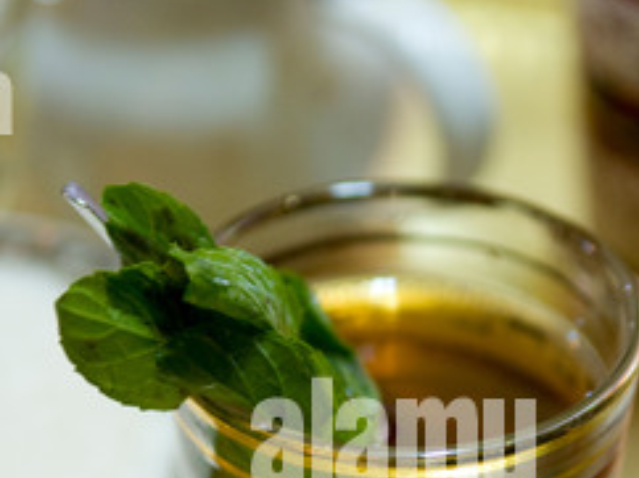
Prompt: How far away from the viewer does the green mint sprig at 199,318 sit?
Response: 380 millimeters.

